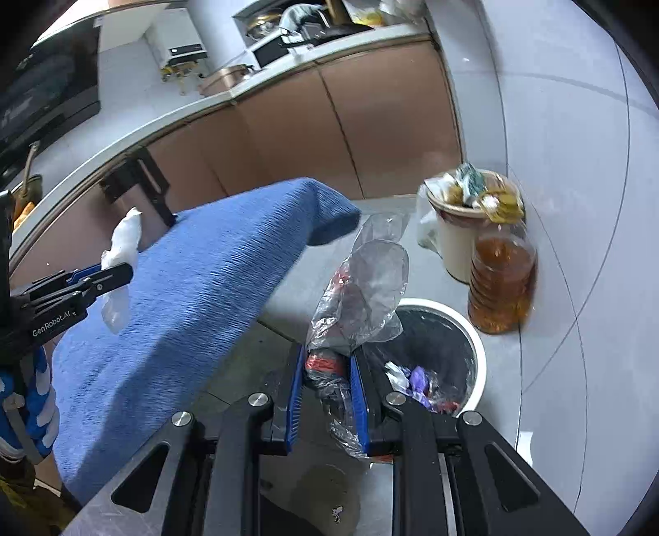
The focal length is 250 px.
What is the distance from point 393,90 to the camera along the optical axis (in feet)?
2.262

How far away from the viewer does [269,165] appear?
3.714ft

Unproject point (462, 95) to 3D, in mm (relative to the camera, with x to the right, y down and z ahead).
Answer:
(393, -547, 488)

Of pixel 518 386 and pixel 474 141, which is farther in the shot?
pixel 474 141

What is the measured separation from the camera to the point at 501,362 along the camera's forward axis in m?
0.499

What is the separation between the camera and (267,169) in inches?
45.54

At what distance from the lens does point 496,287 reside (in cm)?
46.4

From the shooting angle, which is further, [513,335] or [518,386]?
[513,335]

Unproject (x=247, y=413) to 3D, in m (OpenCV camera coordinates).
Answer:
(-0.024, 0.039, 0.068)

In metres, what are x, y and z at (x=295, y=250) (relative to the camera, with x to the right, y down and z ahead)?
(-0.044, -0.053, 0.368)

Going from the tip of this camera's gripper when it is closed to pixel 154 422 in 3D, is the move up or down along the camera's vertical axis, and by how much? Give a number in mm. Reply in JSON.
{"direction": "down", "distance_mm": 94}

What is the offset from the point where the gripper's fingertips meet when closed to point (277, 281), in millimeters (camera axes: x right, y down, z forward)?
(-65, -42, 205)

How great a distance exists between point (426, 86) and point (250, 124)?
79.3 cm

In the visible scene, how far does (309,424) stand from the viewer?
565 millimetres

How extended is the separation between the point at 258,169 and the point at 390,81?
0.737m

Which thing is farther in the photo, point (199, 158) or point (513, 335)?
point (199, 158)

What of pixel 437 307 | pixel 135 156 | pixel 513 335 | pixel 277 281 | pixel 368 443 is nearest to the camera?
pixel 368 443

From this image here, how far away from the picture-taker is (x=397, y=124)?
786mm

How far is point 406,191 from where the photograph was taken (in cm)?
99.6

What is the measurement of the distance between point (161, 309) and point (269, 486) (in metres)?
0.500

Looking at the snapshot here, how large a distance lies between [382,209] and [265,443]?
1.155 m

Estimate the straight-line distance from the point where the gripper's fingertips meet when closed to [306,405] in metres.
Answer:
0.550

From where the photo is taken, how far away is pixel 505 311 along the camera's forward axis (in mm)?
495

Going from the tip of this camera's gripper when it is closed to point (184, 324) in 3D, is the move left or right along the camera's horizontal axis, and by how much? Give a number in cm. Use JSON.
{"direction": "left", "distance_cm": 14.5}

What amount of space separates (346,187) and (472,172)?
0.613 meters

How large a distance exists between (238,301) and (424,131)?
2.954 ft

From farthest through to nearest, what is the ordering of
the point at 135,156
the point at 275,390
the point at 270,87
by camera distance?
the point at 270,87
the point at 135,156
the point at 275,390
